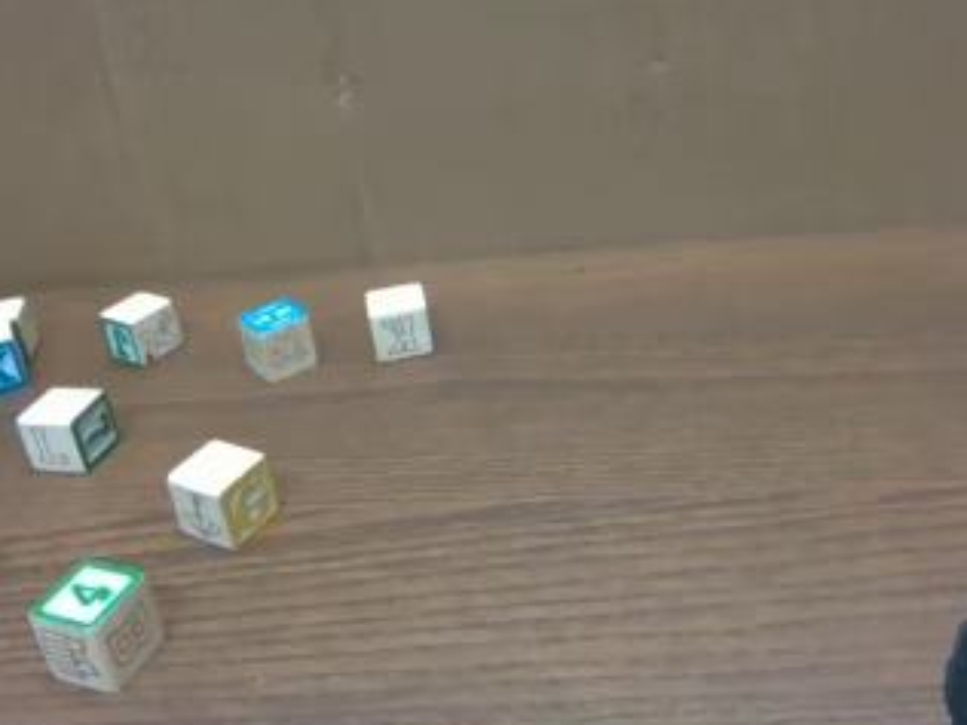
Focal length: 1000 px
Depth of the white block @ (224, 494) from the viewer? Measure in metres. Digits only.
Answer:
0.394
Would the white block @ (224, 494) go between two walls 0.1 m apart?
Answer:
yep
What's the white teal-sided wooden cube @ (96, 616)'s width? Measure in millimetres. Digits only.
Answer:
46
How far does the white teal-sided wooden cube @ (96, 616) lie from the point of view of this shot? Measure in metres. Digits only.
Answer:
0.334
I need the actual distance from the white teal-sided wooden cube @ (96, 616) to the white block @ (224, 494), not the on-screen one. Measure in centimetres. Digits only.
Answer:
7.2
